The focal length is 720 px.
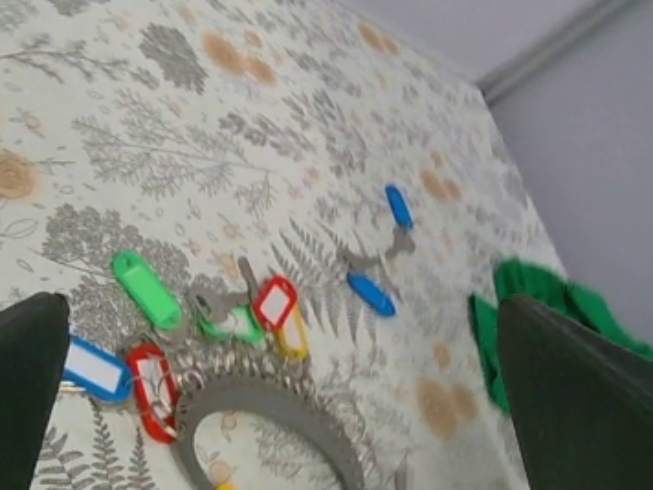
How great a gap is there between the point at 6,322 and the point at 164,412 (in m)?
0.23

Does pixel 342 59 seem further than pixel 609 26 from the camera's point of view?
No

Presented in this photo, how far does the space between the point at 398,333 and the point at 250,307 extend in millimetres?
149

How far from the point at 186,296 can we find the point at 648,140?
2.305 feet

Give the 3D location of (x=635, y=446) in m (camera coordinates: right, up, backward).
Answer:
(0.040, -0.026, -0.095)

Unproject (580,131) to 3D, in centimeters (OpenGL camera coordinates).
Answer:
(33.5, 15.1, -95.1)

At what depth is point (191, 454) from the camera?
34.2 centimetres

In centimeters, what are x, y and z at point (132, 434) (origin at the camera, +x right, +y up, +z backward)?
(-9.0, -8.7, -32.9)

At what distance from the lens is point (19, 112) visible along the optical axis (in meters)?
0.37

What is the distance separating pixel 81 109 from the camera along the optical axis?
0.41 metres

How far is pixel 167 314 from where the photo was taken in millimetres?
376

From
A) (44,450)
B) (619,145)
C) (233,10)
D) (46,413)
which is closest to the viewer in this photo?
(46,413)

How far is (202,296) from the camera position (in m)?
0.40

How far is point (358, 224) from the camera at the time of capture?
0.57m

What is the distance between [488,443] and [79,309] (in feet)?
1.11

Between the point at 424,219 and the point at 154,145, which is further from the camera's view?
the point at 424,219

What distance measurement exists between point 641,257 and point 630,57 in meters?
0.26

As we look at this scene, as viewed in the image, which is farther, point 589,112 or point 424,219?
point 589,112

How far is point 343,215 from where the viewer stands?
563mm

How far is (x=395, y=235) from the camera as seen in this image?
1.994ft

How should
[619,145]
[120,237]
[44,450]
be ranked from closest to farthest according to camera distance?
[44,450], [120,237], [619,145]

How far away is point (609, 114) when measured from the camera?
928 mm

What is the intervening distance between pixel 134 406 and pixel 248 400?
0.07 m
